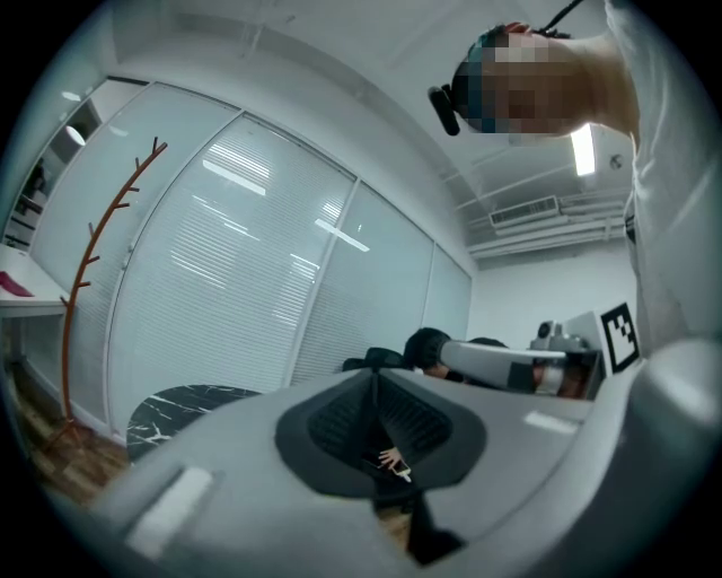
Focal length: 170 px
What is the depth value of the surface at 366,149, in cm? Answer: 152.9 cm
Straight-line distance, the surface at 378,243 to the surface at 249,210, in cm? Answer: 105.1 cm
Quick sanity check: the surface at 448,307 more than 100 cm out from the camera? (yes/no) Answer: Yes
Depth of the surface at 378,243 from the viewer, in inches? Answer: 59.4 in
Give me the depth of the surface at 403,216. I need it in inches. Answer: 68.9 in
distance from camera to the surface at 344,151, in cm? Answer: 137.6 cm
